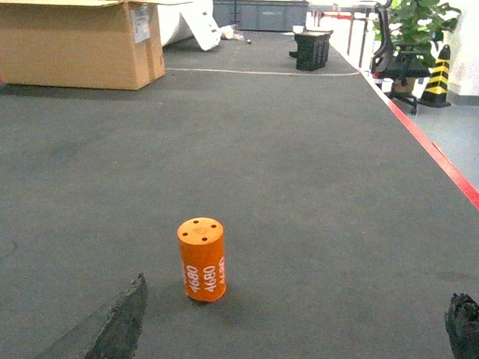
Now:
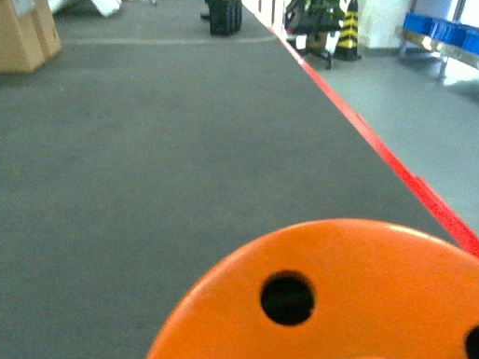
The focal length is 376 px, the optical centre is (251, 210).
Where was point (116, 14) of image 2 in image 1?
[214, 49]
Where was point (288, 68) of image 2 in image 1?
[367, 99]
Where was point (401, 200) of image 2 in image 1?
[468, 220]
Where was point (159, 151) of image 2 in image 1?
[236, 157]
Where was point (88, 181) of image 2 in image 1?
[172, 174]
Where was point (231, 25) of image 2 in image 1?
[317, 61]
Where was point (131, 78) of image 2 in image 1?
[220, 99]
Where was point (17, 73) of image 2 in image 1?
[126, 90]
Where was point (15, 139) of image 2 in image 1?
[117, 138]
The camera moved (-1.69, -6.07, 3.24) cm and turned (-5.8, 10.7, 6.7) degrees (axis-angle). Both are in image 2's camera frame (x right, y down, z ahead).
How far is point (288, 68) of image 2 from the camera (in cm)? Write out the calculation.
In image 1: (367, 99)
Lens distortion: small
With the camera's turn undone = (367, 99) rotated by (5.8, -10.7, -6.7) degrees = (281, 52)
Disparity in y = 52 - 68 = -16 px
Pixels from centre = 52 - 210 = -158 px
Depth = (focal length × move down - pixels from centre × move ahead) / disparity = (376 × (-6.07) - (-158) × 3.24) / (-16) = (-2282.32 - (-511.92)) / (-16) = -1770.4 / (-16) = 110.7 cm
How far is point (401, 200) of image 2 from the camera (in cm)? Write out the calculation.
In image 1: (468, 220)
Lens distortion: small
With the camera's turn undone = (468, 220) rotated by (5.8, -10.7, -6.7) degrees = (381, 163)
Disparity in y = 163 - 200 = -37 px
Pixels from centre = 163 - 210 = -47 px
Depth = (focal length × move down - pixels from centre × move ahead) / disparity = (376 × (-6.07) - (-47) × 3.24) / (-37) = (-2282.32 - (-152.28)) / (-37) = -2130.04 / (-37) = 57.6 cm
